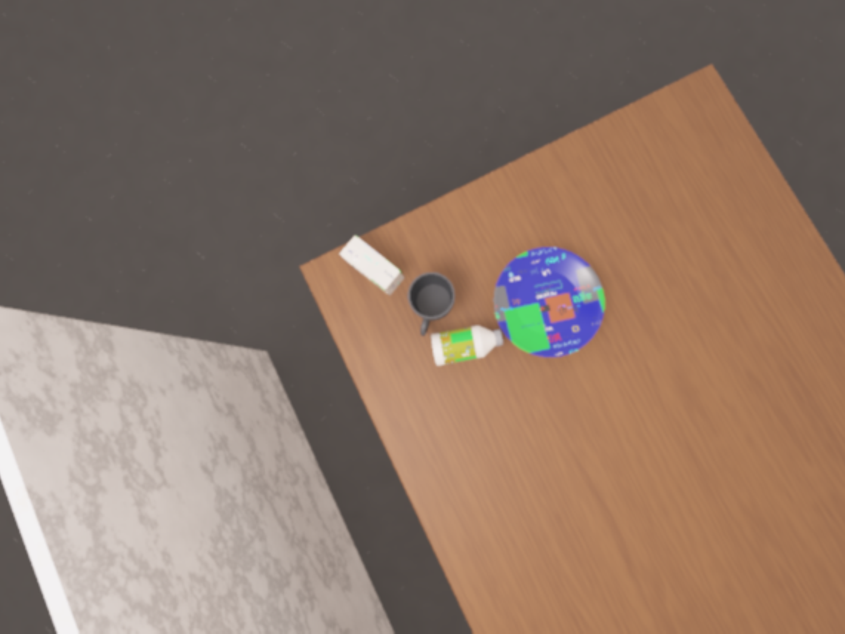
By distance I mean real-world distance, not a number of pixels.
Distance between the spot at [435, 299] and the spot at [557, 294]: 242mm
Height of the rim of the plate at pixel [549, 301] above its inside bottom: 19mm
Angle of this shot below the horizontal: 82 degrees
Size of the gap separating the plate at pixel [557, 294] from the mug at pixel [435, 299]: 78mm
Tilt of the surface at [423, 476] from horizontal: 0 degrees
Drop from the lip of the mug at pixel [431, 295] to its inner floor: 78mm
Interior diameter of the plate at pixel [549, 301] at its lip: 210mm
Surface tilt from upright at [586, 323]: 66 degrees
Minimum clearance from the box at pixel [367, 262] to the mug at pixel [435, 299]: 33mm
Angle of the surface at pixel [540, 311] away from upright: 90 degrees
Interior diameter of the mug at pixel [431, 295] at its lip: 80mm
